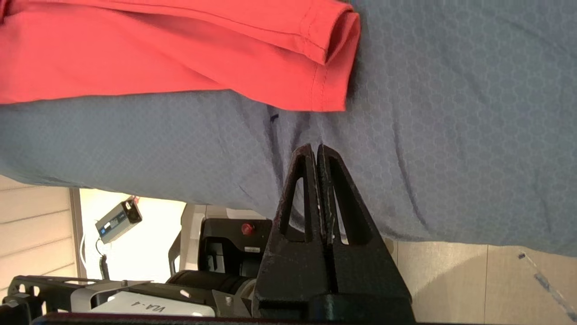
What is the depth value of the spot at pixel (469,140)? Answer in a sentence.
It's roughly 18.0 centimetres from the lens.
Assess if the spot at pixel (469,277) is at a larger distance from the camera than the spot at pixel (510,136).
yes
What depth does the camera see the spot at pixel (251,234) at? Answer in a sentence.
It's roughly 65.2 centimetres from the lens.
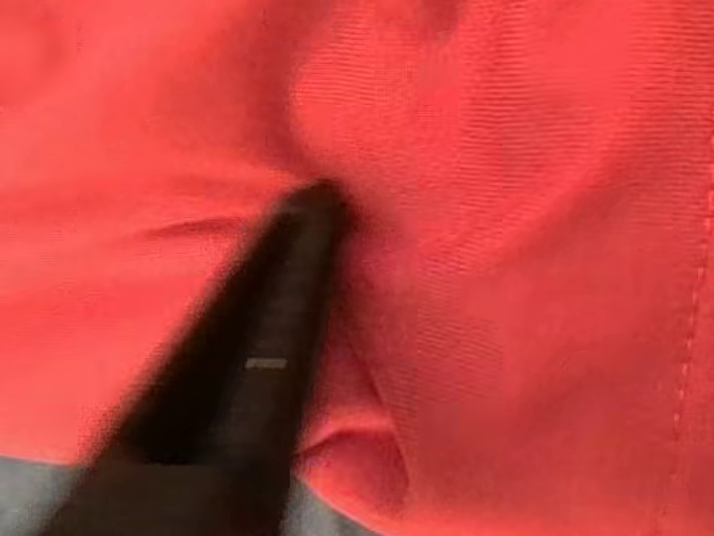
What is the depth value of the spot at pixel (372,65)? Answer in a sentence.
It's roughly 10.4 centimetres from the lens.
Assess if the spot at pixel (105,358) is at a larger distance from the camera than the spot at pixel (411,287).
yes
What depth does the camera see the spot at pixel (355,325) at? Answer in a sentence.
It's roughly 11.1 centimetres from the lens.
